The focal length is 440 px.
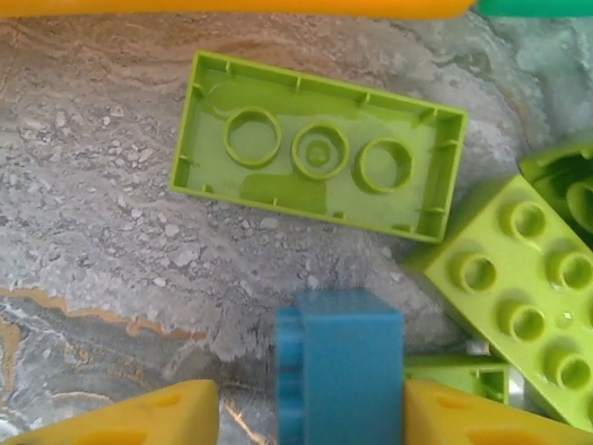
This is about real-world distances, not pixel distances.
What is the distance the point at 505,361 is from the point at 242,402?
0.067 m

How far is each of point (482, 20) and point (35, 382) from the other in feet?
0.486

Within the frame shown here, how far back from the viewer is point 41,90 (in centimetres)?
11.0

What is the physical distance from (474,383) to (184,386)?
7.1 cm

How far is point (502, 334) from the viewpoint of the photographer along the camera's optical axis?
99mm

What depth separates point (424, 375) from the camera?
10.5 centimetres

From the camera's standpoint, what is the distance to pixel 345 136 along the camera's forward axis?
102mm

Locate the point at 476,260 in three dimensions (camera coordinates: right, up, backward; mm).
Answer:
(40, -9, -99)

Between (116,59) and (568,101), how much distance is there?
11.8cm

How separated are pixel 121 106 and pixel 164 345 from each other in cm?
6.1

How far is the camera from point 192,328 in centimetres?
11.2

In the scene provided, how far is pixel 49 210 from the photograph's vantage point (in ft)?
0.361

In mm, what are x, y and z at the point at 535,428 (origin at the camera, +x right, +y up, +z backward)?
(37, -32, -66)

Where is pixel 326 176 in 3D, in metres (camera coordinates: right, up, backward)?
(0.007, 0.010, -0.102)

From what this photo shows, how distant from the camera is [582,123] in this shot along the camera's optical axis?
11.9cm

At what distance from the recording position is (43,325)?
0.110 metres

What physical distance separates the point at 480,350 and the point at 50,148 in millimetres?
123

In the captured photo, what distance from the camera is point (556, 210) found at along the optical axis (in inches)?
4.22
